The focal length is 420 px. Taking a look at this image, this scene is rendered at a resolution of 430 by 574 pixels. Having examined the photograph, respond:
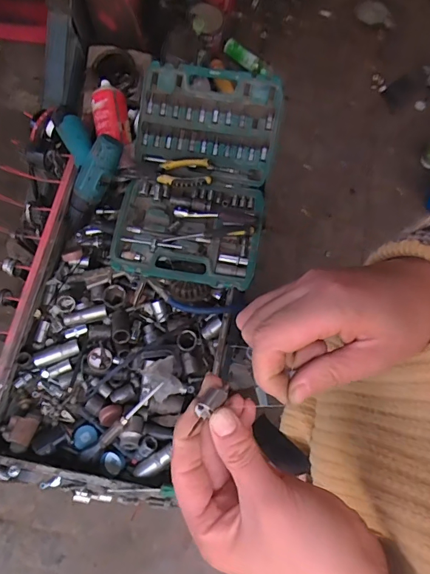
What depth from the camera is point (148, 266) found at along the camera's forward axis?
69.7 centimetres

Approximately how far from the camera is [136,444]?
654 millimetres

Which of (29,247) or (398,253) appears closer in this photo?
(398,253)

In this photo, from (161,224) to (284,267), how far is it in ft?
2.699

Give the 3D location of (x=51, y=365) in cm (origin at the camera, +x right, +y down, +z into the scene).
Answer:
(-27.7, 13.2, 70.4)

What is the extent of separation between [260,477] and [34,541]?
1276 millimetres

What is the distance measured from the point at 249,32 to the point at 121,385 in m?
1.424

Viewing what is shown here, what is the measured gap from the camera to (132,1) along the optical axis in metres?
1.339

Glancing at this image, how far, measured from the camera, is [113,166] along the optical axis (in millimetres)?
691

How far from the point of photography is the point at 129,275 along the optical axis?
0.723 metres

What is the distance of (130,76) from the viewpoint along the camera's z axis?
1.334 m

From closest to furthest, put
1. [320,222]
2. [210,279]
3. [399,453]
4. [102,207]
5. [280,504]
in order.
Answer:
[280,504] < [399,453] < [210,279] < [102,207] < [320,222]

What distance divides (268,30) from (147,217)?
1240 millimetres

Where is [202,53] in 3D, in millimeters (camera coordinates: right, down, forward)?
(-39, -723, 1292)

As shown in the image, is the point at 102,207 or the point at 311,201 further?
the point at 311,201

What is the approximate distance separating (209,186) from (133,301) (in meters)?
0.243

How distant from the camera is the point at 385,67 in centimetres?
168.8

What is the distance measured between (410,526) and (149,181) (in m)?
0.632

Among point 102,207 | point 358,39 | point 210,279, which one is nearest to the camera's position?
point 210,279

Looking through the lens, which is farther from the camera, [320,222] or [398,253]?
[320,222]

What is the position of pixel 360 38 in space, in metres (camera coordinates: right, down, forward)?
(0.583, -0.995, 1.670)

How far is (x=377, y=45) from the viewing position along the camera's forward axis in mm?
1664

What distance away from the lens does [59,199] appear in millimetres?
751
